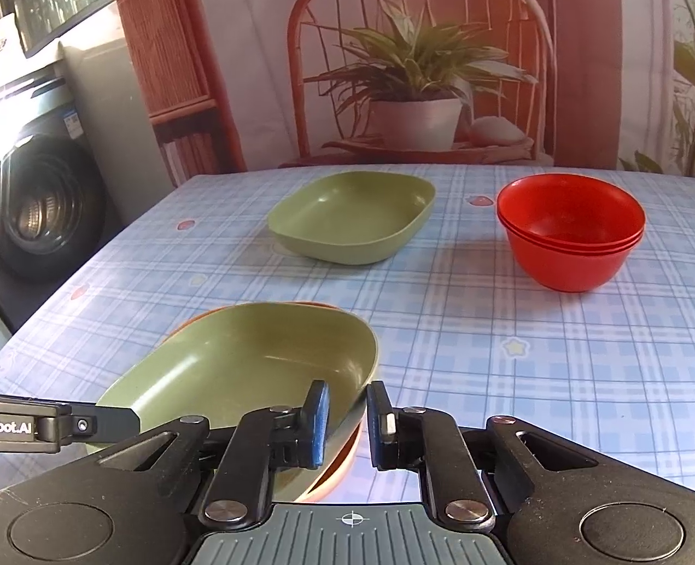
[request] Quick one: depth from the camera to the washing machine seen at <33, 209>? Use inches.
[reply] 42.2 inches
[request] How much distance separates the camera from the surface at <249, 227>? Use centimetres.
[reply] 45.4 centimetres
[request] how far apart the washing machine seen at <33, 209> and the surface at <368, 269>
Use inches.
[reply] 52.2 inches
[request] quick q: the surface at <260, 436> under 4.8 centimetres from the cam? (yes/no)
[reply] no
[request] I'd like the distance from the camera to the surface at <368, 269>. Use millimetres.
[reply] 348 millimetres
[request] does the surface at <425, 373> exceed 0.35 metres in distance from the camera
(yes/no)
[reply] no
